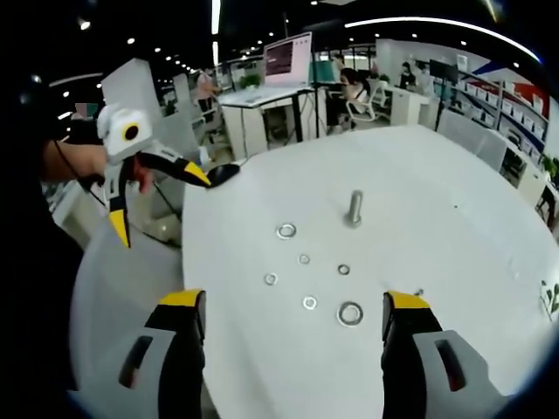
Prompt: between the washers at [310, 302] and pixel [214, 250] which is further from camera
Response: pixel [214, 250]

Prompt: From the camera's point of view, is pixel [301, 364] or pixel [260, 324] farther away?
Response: pixel [260, 324]

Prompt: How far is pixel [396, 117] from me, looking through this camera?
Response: 2462 mm

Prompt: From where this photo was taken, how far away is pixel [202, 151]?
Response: 1156 mm

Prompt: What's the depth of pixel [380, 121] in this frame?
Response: 2748 mm

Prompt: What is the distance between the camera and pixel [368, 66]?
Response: 2639 mm

